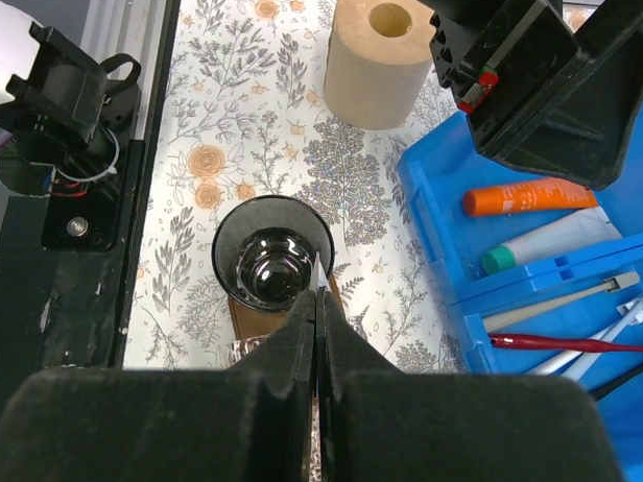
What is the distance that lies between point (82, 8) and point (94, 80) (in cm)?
24.6

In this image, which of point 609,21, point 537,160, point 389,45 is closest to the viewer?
point 609,21

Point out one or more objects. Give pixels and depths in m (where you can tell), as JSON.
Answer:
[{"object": "wooden cylinder", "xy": [377, 58], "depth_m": 0.368}, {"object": "toothpaste", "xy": [318, 271]}]

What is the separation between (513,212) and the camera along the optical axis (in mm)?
428

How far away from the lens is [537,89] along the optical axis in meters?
0.152

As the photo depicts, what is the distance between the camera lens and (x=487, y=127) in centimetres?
17.2

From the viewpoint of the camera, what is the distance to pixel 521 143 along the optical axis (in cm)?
17.9

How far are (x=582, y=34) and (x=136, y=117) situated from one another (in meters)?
0.432

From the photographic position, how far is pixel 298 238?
32.6 cm

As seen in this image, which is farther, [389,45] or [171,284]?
[171,284]

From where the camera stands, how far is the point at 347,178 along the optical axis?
1.469 feet

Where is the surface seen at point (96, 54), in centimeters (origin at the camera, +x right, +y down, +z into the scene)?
(-26.2, -21.7, 47.6)

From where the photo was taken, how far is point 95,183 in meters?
0.420

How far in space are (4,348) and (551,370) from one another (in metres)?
0.512

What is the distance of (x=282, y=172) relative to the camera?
44.5cm

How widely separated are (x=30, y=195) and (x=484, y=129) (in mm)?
443

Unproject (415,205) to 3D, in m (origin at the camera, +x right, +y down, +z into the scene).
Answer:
(0.094, -0.036, 0.410)

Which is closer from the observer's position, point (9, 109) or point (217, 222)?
point (9, 109)
